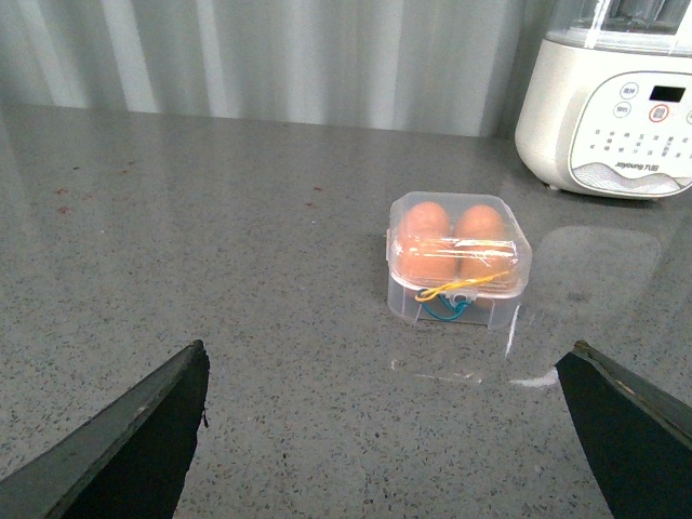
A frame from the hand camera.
Input: The egg @ (x=427, y=264) left of the gripper? Write 1 for yes and 0 for no.
Output: 0
Input: left or right for the box @ (x=460, y=260)
Output: right
Input: What's the remaining forward stroke to the egg @ (x=427, y=264), in centimetres?
Output: 18.0 centimeters
Input: How far must the end effector move forward until its tips are level with the box @ (x=460, y=260), in centimetres?
Output: 18.1 centimeters
